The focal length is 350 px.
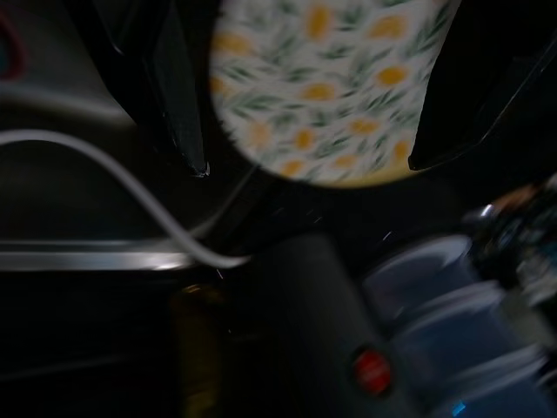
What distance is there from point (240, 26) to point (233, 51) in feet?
0.047

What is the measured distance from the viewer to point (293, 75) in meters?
0.211

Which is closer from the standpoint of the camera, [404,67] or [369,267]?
[404,67]

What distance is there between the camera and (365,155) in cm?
27.8

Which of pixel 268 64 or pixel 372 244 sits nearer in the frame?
pixel 268 64

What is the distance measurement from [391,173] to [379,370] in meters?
0.167

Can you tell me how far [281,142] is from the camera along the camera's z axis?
252mm

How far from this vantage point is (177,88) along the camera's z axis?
8.0 cm

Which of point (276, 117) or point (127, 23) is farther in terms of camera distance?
point (276, 117)

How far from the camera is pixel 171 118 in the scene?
0.078 metres

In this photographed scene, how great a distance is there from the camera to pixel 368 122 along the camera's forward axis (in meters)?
0.254

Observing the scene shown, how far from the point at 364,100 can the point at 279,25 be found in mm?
82

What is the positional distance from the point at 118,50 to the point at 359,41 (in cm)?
17.0

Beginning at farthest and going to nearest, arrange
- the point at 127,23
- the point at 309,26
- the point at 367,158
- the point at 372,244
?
1. the point at 372,244
2. the point at 367,158
3. the point at 309,26
4. the point at 127,23

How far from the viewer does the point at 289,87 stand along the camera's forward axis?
218 mm

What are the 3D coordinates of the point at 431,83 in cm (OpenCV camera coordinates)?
(4.0, -3.2, 9.3)

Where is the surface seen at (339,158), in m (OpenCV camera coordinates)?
(0.047, -0.036, 0.274)

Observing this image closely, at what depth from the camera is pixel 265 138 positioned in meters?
0.246

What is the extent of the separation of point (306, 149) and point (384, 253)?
212 millimetres

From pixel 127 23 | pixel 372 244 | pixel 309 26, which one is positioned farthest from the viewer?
pixel 372 244

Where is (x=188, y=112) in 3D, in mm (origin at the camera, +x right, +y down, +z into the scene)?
(-23, -23, 90)

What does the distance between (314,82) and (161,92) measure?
0.163 metres

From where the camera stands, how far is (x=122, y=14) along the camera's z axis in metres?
0.059
